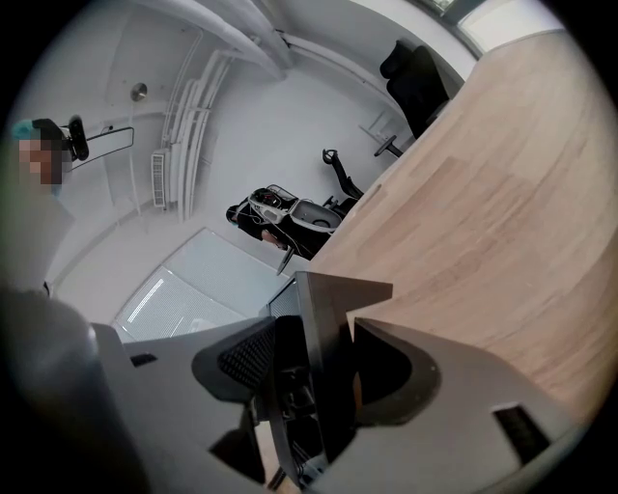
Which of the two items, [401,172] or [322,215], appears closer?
[401,172]

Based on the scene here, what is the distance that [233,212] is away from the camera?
125.3cm

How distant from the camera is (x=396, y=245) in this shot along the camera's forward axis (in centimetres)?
20.6

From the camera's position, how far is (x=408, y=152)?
0.30m

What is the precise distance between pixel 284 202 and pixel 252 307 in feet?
5.93

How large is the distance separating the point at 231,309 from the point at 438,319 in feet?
8.09

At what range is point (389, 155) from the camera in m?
1.58

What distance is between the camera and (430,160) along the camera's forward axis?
0.21m

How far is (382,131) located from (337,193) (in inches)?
39.69

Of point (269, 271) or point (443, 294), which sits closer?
point (443, 294)

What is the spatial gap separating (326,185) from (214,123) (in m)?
2.07

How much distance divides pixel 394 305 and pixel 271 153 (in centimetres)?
227.9

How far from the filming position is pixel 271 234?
4.202 ft

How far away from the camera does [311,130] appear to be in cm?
159.5

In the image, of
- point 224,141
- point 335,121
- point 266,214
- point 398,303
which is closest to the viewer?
point 398,303

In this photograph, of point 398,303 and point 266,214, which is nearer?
point 398,303

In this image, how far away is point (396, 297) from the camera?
158 millimetres

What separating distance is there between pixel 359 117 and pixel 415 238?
80.23 inches

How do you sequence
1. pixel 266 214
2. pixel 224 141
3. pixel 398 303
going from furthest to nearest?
pixel 224 141
pixel 266 214
pixel 398 303

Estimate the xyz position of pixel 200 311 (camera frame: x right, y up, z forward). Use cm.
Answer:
(-157.6, -92.3, 169.0)

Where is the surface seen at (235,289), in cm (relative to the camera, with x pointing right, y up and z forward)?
(-124.7, -71.5, 219.4)

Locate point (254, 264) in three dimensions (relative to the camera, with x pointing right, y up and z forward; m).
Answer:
(-1.087, -0.353, 2.691)

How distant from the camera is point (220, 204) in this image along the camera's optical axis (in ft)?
7.98
